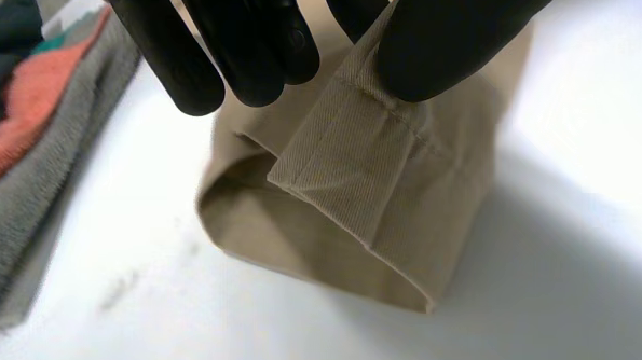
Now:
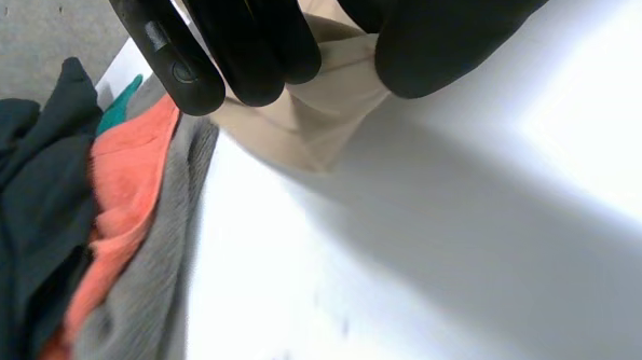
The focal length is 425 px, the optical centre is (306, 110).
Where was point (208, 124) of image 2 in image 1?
[128, 51]
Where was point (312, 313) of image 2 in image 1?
[169, 235]
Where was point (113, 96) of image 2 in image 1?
[62, 29]
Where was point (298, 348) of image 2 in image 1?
[146, 267]
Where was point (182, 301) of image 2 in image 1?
[56, 216]
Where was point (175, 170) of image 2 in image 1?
[78, 87]
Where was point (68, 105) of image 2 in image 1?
[6, 24]
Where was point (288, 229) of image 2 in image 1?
[172, 156]
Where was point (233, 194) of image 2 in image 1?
[133, 121]
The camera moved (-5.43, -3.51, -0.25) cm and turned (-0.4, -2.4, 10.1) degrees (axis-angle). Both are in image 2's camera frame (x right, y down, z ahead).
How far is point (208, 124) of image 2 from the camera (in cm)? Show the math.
In image 1: (128, 51)
Lens distortion: small
With the camera's turn undone = (128, 51) rotated by (0.4, 2.4, -10.1) degrees = (141, 79)
Parallax in x = 141 − 208 = -67 px
Pixels from centre = 141 − 306 = -165 px
Depth = (focal length × move right − pixels from centre × move ahead) ÷ parallax = (425 × (-5.43) − (-165) × (-0.25)) ÷ (-67) = (-2307.75 − 41.25) ÷ (-67) = -2349 ÷ (-67) = 35.1 cm
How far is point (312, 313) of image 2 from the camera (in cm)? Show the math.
In image 1: (169, 235)
Lens distortion: small
With the camera's turn undone = (169, 235) rotated by (0.4, 2.4, -10.1) degrees = (212, 251)
Parallax in x = 212 − 312 = -100 px
Pixels from centre = 212 − 306 = -94 px
Depth = (focal length × move right − pixels from centre × move ahead) ÷ parallax = (425 × (-5.43) − (-94) × (-0.25)) ÷ (-100) = (-2307.75 − 23.5) ÷ (-100) = -2331.25 ÷ (-100) = 23.3 cm
